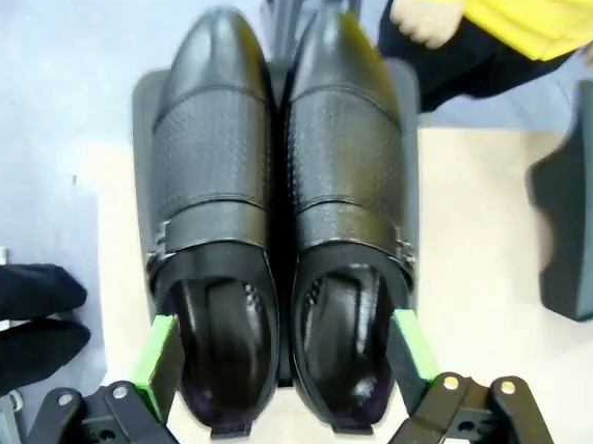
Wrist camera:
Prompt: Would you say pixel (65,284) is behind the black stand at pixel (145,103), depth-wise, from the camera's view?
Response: Yes

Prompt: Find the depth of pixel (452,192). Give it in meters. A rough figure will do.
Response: 0.38 m

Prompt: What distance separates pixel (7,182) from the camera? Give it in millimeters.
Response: 1205 mm

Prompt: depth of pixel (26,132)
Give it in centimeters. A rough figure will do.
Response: 123 cm

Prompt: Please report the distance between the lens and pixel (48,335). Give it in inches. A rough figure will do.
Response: 34 in

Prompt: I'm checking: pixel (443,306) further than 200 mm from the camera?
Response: Yes

